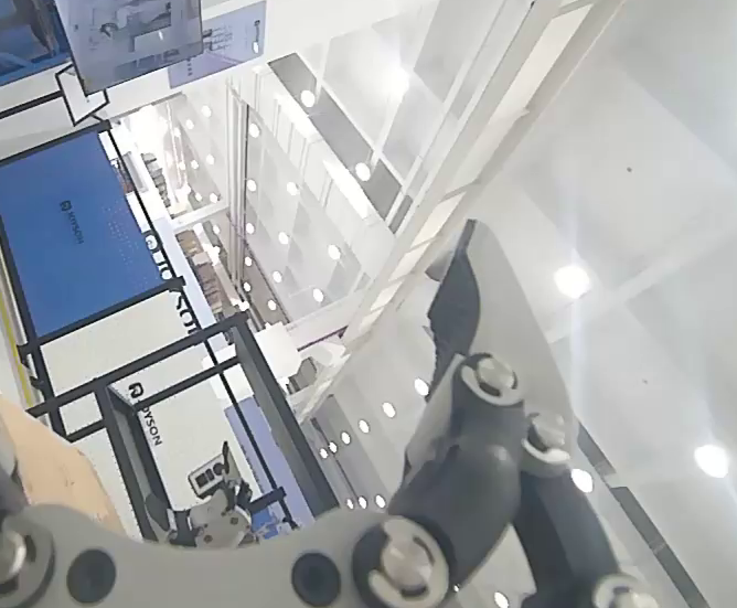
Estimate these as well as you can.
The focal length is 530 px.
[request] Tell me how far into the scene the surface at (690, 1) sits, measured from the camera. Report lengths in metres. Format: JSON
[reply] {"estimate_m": 4.36}
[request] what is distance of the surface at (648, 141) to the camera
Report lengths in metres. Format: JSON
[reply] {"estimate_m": 5.34}
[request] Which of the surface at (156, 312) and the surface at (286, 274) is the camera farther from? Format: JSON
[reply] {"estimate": "surface at (286, 274)"}
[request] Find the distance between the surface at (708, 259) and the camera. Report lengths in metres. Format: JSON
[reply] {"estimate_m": 5.26}
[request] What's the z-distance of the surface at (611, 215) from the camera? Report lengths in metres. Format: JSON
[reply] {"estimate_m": 5.44}
